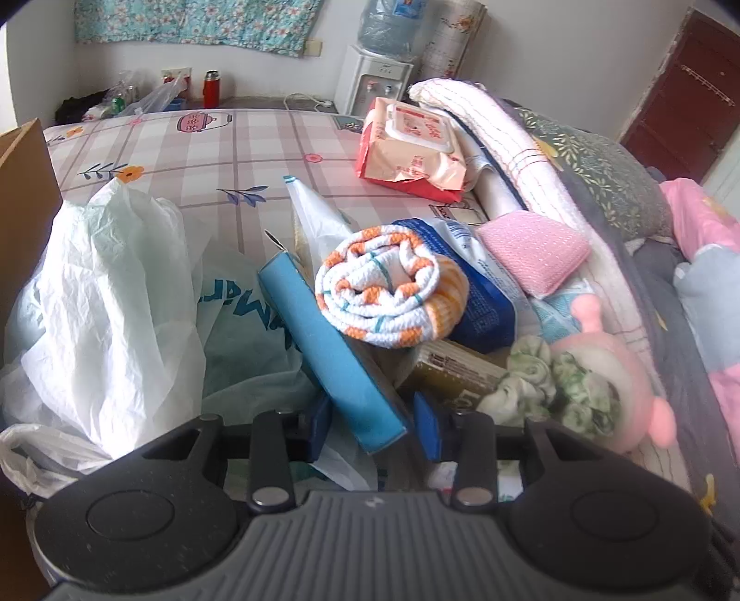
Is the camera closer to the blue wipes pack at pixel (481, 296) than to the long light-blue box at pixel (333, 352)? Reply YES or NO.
NO.
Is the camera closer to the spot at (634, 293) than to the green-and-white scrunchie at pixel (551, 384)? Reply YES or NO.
NO.
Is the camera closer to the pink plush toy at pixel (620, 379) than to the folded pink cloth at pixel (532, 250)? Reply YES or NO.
YES.
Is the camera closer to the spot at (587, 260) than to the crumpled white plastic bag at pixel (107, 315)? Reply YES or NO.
NO.
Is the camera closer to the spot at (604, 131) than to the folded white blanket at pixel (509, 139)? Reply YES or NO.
NO.
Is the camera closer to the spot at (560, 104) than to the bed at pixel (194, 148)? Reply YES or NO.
NO.
